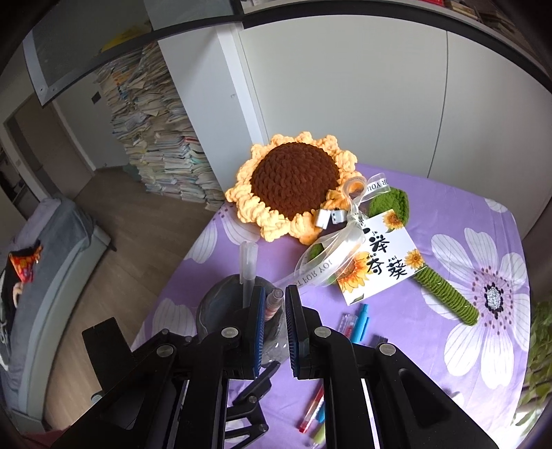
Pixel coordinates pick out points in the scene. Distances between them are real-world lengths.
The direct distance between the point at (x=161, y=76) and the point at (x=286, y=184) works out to 77 cm.
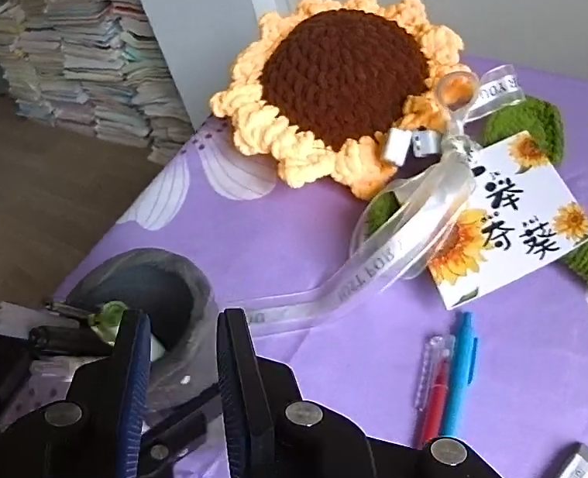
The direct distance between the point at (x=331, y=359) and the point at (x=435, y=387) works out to 6 cm.
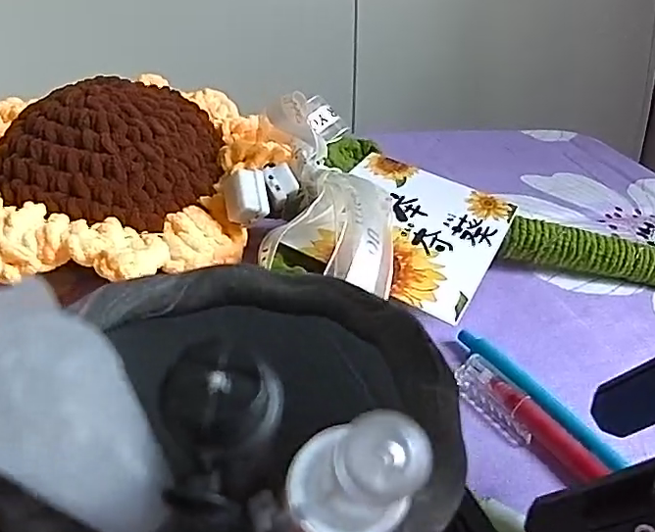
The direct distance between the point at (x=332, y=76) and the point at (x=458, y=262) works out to 47 cm.
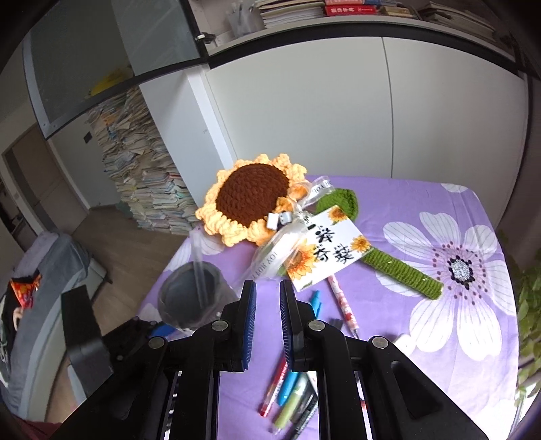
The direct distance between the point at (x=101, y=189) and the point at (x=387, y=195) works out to 300 cm.
